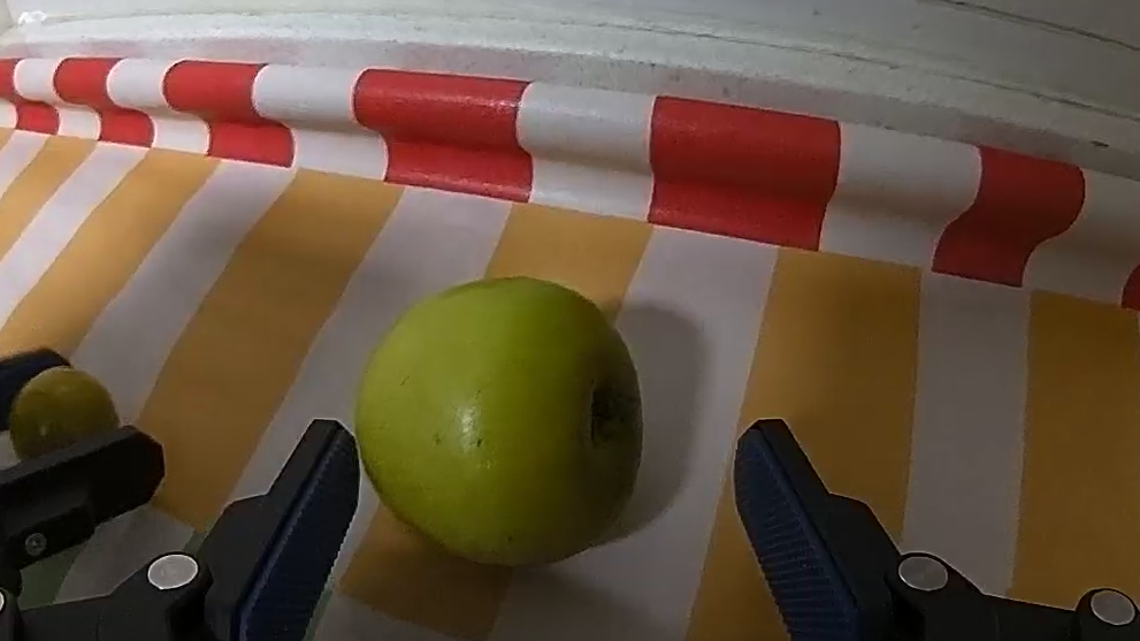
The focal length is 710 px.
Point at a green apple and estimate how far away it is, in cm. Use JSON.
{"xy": [499, 420], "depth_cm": 9.8}
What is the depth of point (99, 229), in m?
0.20
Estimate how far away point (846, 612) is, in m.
0.07
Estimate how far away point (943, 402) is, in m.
0.14
